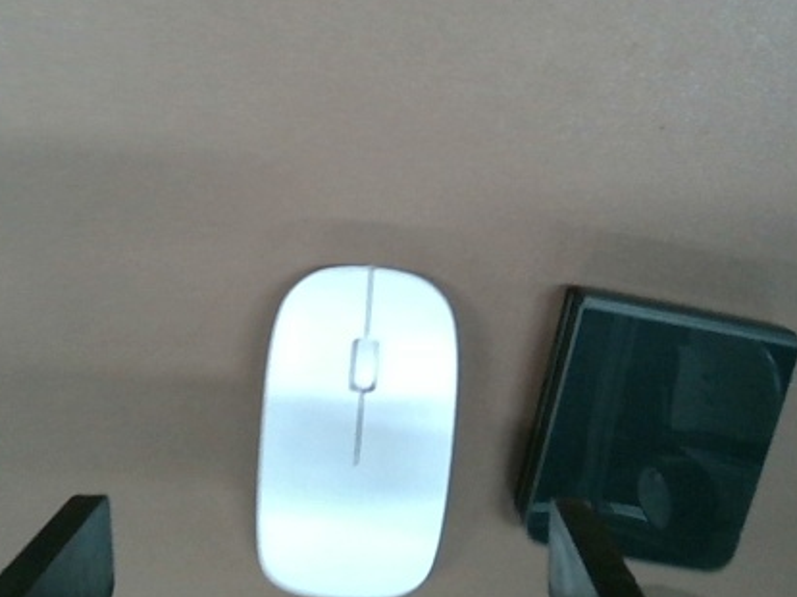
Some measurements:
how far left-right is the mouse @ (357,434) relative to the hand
Right by 0.004 m
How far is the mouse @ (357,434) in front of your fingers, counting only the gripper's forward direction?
0.054 m
